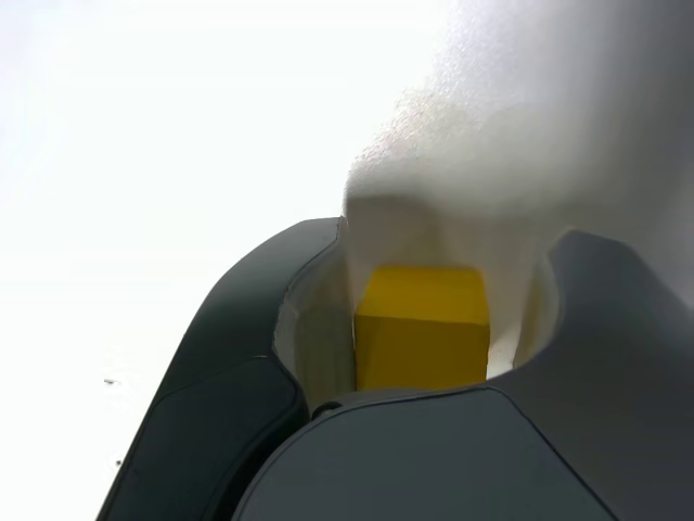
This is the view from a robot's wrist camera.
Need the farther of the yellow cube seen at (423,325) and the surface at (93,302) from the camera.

the surface at (93,302)

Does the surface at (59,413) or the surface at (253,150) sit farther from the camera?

the surface at (59,413)

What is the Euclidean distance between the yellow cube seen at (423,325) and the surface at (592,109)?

8.5 cm

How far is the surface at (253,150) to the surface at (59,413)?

20.4 cm

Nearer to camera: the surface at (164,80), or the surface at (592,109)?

the surface at (592,109)

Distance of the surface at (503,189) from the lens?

14.4 cm

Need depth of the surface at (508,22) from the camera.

12.6 cm

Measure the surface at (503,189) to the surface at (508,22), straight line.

5.1 cm

